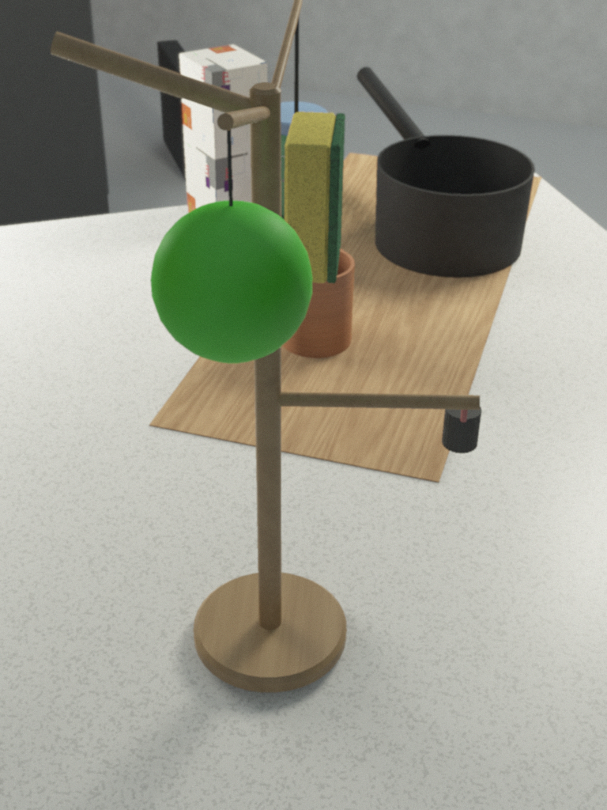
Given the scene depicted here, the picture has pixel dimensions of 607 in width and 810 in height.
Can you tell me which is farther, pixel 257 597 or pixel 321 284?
pixel 321 284

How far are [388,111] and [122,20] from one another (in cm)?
296.1

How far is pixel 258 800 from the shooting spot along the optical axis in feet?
2.097

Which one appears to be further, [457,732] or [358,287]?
[358,287]

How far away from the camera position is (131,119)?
3609 mm

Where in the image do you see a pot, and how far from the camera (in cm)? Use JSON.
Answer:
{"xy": [443, 218], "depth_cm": 113.2}

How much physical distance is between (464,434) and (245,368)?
0.412 metres

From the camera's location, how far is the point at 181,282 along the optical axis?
1.399 ft

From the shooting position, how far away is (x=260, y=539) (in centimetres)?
68.9

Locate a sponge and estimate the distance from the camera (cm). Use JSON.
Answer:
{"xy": [316, 187], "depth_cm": 68.4}

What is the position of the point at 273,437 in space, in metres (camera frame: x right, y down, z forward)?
(-0.017, 0.019, 0.643)

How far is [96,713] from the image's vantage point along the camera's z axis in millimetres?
690

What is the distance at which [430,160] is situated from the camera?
1266 millimetres

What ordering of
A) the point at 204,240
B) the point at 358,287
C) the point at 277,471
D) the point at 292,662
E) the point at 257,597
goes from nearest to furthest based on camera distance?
1. the point at 204,240
2. the point at 277,471
3. the point at 292,662
4. the point at 257,597
5. the point at 358,287

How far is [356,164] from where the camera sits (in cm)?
142.5

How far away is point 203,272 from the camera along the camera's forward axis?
422 mm

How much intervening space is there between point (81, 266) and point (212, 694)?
61.6 cm

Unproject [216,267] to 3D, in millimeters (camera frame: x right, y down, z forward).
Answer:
(-33, -53, 421)

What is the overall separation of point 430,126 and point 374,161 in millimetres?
2252
